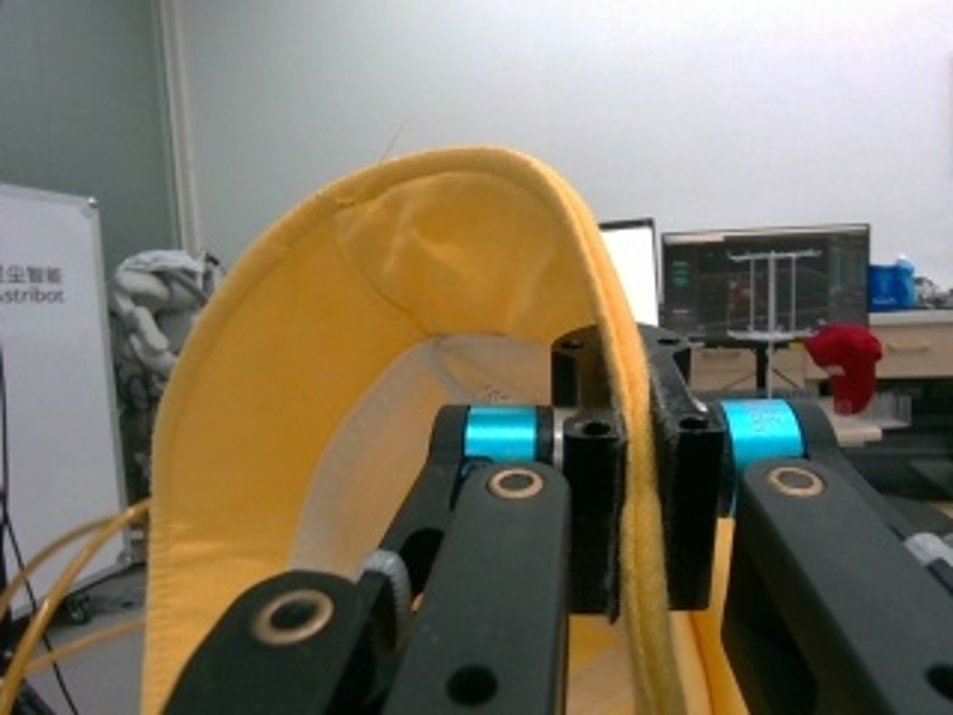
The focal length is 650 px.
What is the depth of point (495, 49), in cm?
299.9
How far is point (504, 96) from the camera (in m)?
3.018
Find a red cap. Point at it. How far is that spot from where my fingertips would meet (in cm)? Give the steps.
Where the fingertips would meet: pixel (599, 394), depth ≈ 11.2 cm
Red cap: pixel (844, 350), depth ≈ 144.3 cm
Ahead = object depth - fingertip depth = 144.3 - 11.2 = 133.1 cm
Right of the fingertips ≈ 65.2 cm
Down from the fingertips ≈ -2.0 cm
Straight-line distance = sqrt(ahead^2 + right^2 + down^2) = sqrt(133.1^2 + 65.2^2 + (-2.0)^2) = 148.2 cm
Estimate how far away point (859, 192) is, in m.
2.703
